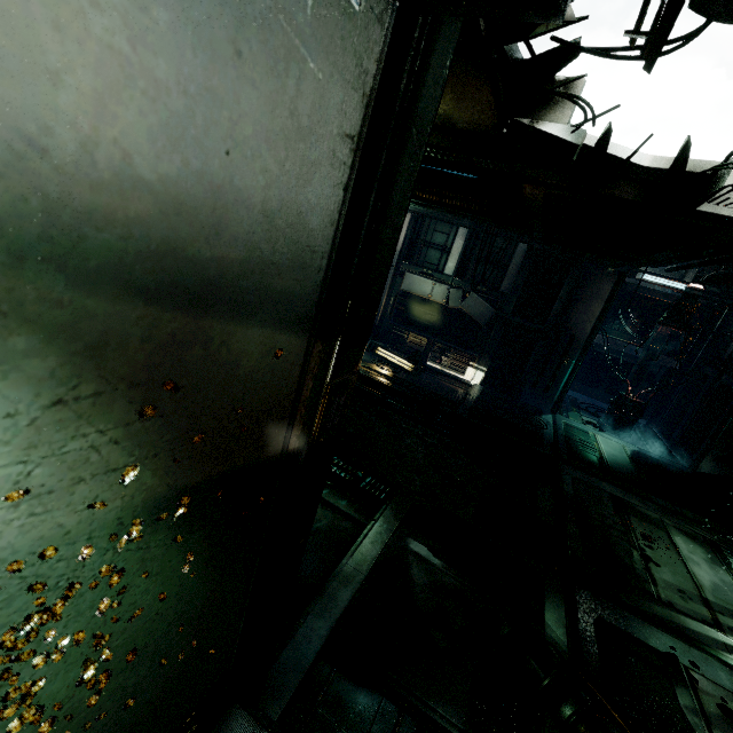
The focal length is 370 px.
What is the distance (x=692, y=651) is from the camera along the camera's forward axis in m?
4.10

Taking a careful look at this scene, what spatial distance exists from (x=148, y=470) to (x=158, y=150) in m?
0.64

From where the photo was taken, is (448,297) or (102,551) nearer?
(102,551)

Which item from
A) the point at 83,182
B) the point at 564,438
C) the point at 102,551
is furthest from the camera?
the point at 564,438

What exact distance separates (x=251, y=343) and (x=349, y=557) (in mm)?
3675

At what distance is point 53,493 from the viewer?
640 millimetres

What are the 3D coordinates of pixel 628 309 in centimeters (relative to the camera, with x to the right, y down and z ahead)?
(842, -182, 1180)

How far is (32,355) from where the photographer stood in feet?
1.74

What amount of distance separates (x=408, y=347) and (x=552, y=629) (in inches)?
368

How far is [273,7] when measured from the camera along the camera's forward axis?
2.13 feet

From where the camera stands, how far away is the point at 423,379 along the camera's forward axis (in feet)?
35.1

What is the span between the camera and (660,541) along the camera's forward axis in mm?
6016

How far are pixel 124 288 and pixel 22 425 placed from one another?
0.26 metres

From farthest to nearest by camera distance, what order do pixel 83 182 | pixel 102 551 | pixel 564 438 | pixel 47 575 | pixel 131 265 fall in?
pixel 564 438 > pixel 102 551 > pixel 47 575 > pixel 131 265 > pixel 83 182

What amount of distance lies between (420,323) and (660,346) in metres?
7.24

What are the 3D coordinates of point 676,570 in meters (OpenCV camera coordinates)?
(4.55, 3.00, 5.38)

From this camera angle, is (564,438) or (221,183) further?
(564,438)

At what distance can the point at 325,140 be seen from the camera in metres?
0.90

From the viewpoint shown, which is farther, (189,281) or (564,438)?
(564,438)

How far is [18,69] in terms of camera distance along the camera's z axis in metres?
0.41

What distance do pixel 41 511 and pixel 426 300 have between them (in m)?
12.1

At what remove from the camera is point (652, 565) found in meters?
5.35

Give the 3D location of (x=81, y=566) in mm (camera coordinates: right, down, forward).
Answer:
(-587, 412, 756)
